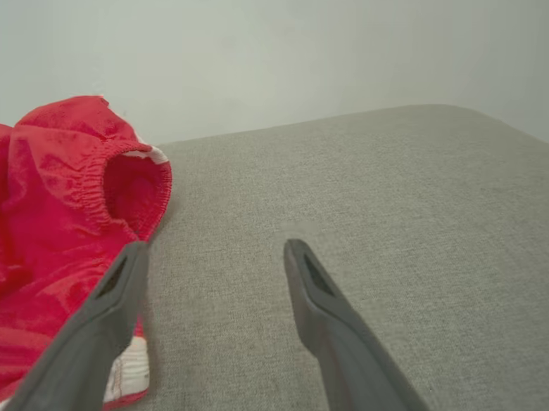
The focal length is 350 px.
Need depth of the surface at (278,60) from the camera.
565 millimeters
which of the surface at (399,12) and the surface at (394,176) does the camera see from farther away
the surface at (399,12)
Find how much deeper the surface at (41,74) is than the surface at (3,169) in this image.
301 millimeters
